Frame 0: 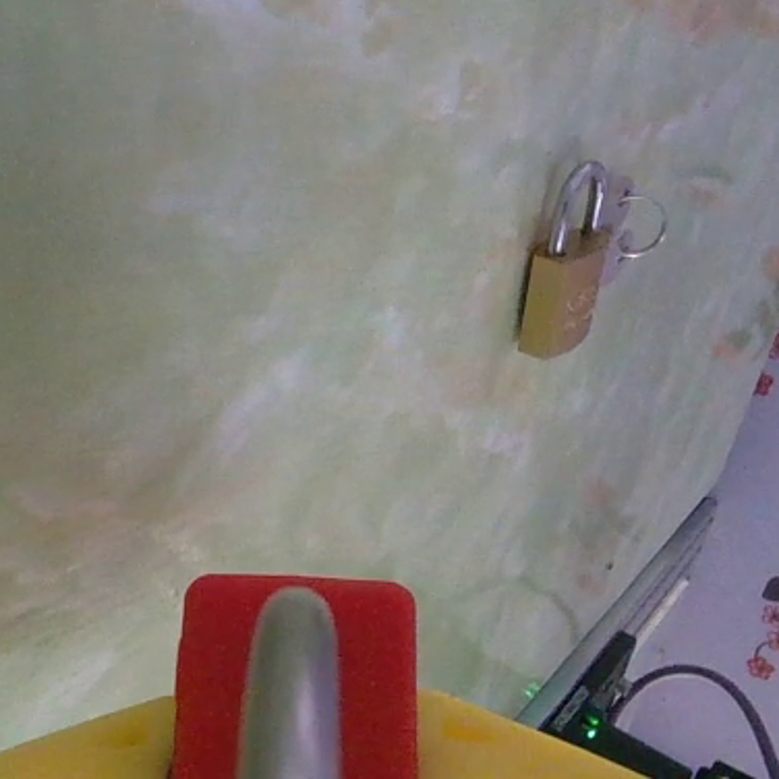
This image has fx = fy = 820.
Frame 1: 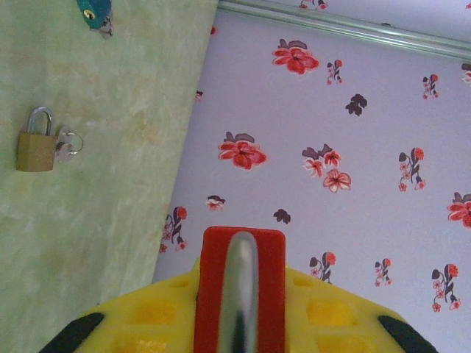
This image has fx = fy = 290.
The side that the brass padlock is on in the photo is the left.
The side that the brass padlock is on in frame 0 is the right.
